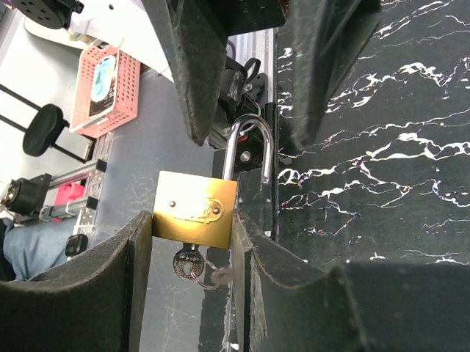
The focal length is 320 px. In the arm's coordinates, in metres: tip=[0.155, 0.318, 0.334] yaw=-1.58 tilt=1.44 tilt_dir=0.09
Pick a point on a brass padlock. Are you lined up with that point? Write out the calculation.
Brass padlock: pixel (196, 198)
Where the gripper would land if lowered vertically: (192, 216)
Gap right in the image: about 0.007 m
Gap up in the image: about 0.004 m
Image right, in the arm's axes = (cos(yaw), sin(yaw)) = (cos(-1.58), sin(-1.58)) = (-0.009, -1.000)
Image up, in the arm's axes = (-sin(yaw), cos(yaw)) = (1.000, -0.009)
Move = gap right * image right + gap up * image up = 0.007 * (-0.009, -1.000) + 0.004 * (1.000, -0.009) = (0.004, -0.007) m
Target = tip + move = (0.155, 0.318) + (0.004, -0.007) = (0.159, 0.311) m
Length of the move = sqrt(0.004^2 + (-0.007)^2) = 0.008 m
Lined up (within 0.02 m)? 0.008 < 0.02, so yes
